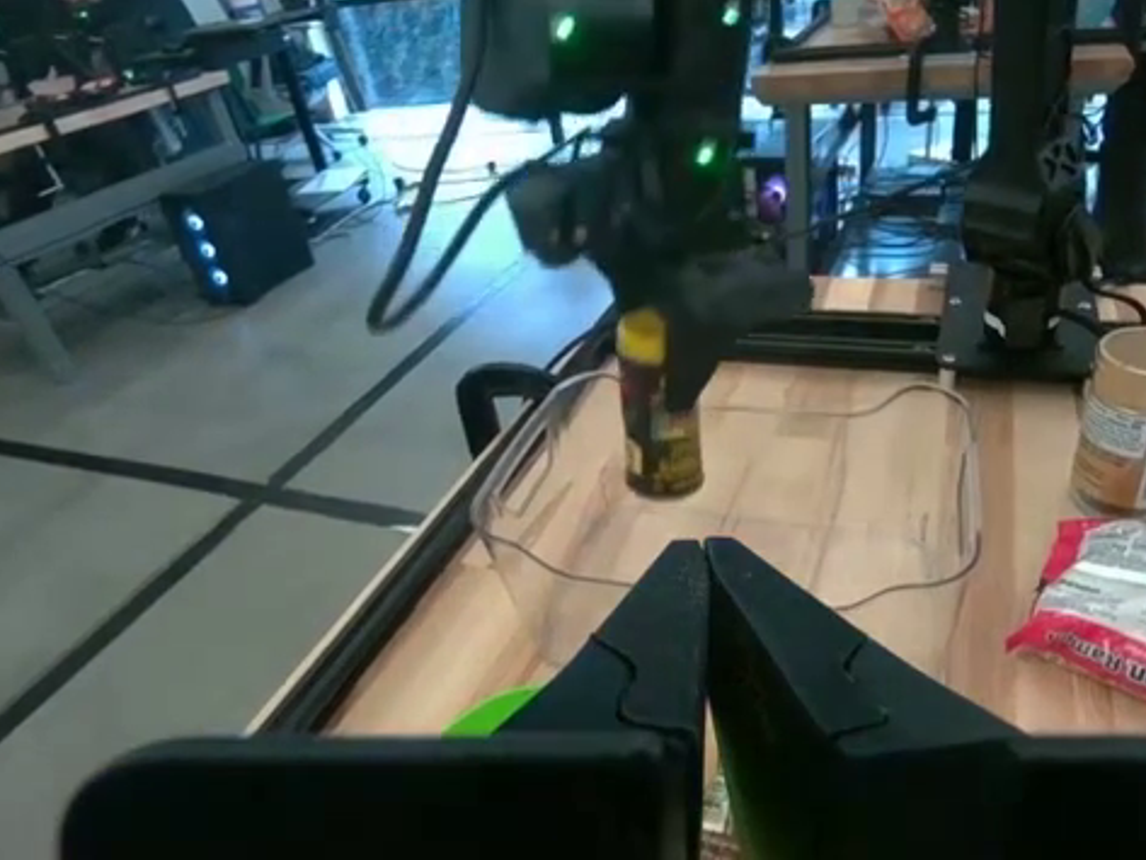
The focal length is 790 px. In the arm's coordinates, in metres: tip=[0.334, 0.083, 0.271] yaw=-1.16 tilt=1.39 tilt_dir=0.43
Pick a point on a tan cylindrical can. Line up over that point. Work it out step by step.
Tan cylindrical can: pixel (1144, 403)
Spot straight below the gripper: below the picture
Error right in the picture ≈ 0.253 m
Error up in the picture ≈ 0.303 m
Picture right, in the arm's axes = (cos(yaw), sin(yaw)) = (cos(-1.16), sin(-1.16)) = (0.399, -0.917)
Picture up, in the arm's axes = (-sin(yaw), cos(yaw)) = (0.917, 0.399)
Move = error right * picture right + error up * picture up = 0.253 * (0.399, -0.917) + 0.303 * (0.917, 0.399) = (0.379, -0.111) m
Target = tip + move = (0.334, 0.083) + (0.379, -0.111) = (0.713, -0.028) m
Length of the move = sqrt(0.379^2 + (-0.111)^2) = 0.395 m
Lined up before moving (within 0.02 m)? 0.395 >= 0.02, so no
